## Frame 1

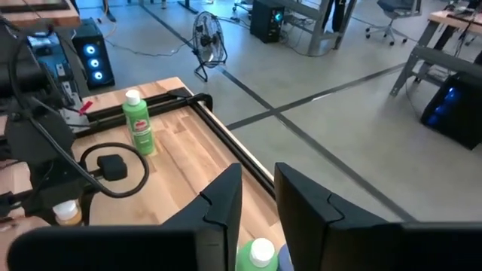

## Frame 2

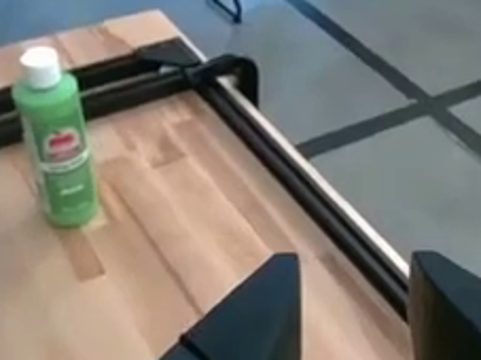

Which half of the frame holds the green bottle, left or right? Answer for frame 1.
Left.
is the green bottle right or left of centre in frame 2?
Left.
